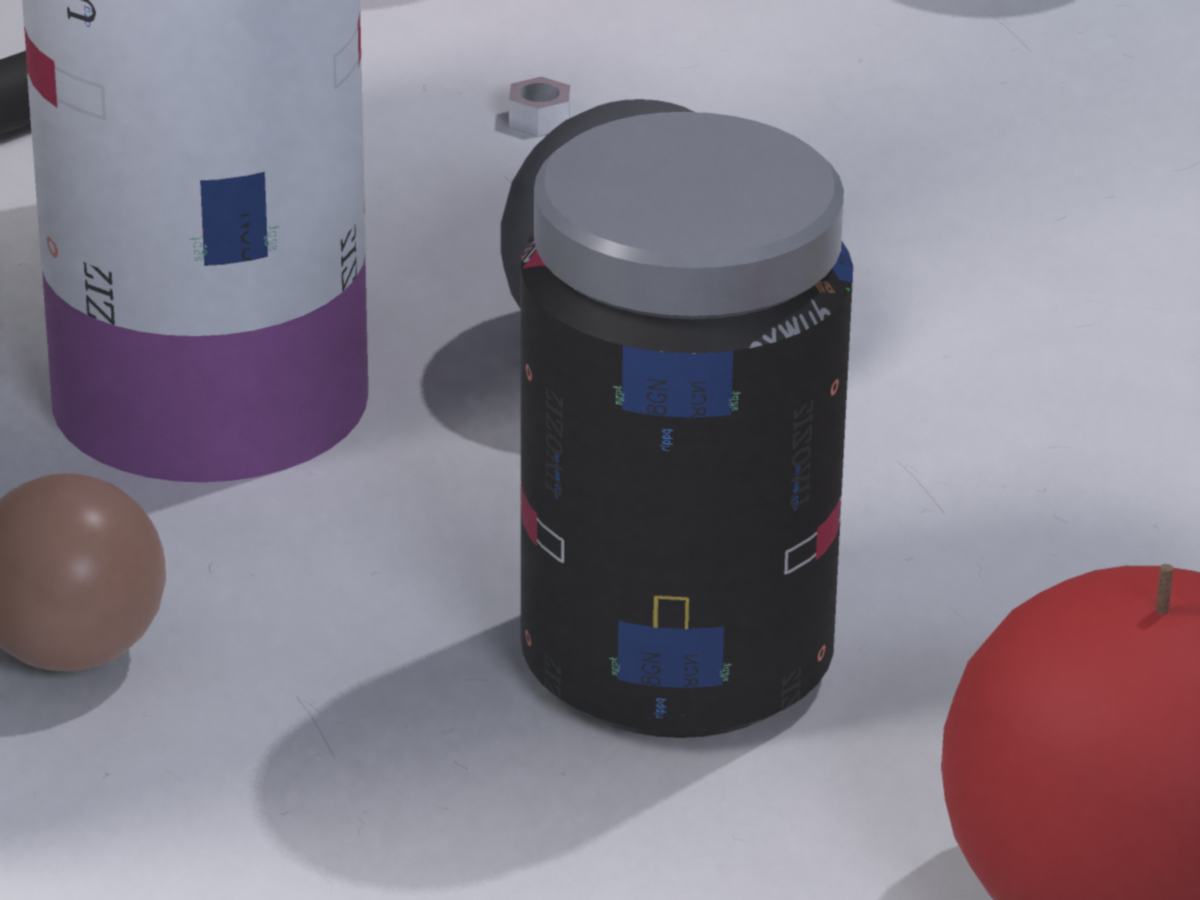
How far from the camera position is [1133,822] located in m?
0.78

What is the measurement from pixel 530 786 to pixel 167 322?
14.9cm

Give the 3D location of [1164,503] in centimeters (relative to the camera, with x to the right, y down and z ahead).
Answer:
(13.1, 1.2, 96.4)

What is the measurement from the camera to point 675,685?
0.87 metres

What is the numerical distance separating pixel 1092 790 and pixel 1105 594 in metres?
0.04

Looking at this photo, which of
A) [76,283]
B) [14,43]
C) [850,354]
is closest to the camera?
[76,283]

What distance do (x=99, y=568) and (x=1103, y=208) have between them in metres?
0.32

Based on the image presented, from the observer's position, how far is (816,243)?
0.83m

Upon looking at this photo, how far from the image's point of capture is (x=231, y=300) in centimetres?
94.1

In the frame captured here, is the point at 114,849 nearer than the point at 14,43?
Yes

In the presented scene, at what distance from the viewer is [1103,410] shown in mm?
997

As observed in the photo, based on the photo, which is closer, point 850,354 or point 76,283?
point 76,283

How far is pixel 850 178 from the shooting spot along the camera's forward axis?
1092 mm

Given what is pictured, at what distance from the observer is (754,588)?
0.86 m

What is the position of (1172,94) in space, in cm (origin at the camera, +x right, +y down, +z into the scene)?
(15.6, -9.7, 113.3)

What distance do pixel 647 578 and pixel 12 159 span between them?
307 mm

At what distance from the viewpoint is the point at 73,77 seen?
0.92 m

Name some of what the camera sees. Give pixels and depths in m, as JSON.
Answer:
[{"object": "ball", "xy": [76, 572], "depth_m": 0.877}]
